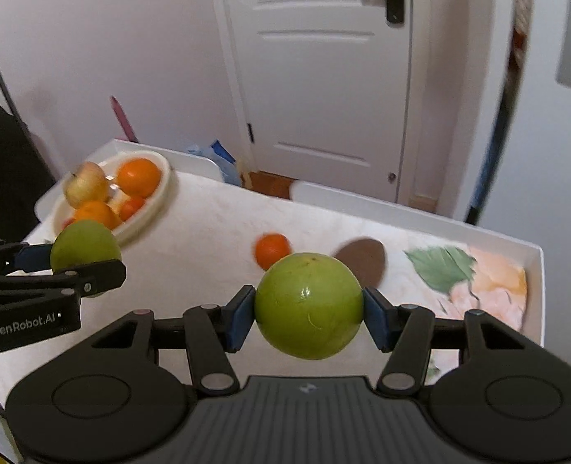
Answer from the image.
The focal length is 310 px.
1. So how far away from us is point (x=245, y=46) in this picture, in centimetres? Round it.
around 115 centimetres
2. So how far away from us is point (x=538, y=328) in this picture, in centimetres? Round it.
around 17 centimetres
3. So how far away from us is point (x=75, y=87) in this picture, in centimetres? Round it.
around 71 centimetres
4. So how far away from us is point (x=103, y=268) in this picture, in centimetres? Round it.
around 16 centimetres
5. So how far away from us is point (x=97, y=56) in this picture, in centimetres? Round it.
around 73 centimetres
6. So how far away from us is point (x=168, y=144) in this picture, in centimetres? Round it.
around 115 centimetres
